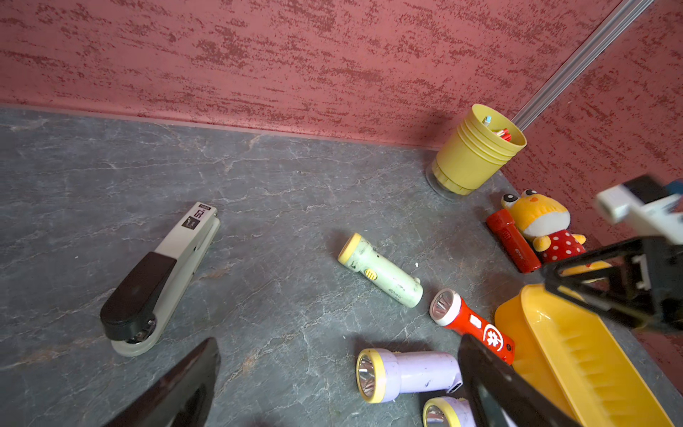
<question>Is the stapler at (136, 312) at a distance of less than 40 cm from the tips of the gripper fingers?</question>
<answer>Yes.</answer>
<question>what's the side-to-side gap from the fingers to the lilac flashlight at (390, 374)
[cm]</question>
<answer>Right 5.1 cm.</answer>
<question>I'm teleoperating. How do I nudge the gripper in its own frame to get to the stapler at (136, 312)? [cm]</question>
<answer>Left 15.9 cm, down 6.3 cm and forward 7.3 cm.</answer>
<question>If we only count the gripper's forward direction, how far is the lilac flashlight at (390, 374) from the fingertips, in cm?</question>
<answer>8.3 cm.</answer>
